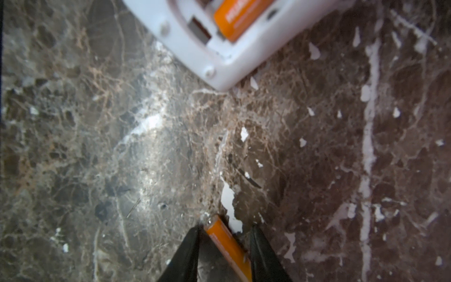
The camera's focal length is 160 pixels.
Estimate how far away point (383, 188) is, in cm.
9.4
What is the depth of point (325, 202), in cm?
9.5
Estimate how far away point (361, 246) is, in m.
0.098
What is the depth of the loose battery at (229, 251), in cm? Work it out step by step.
Real size: about 1.1 cm
Edge pixels: (224, 256), (239, 244)
Apparent size = sqrt((239 - 224)^2 + (256 - 244)^2) = 19 px
Distance = focal length * real size / apparent size = 160 * 1.1 / 19 = 9.3 cm
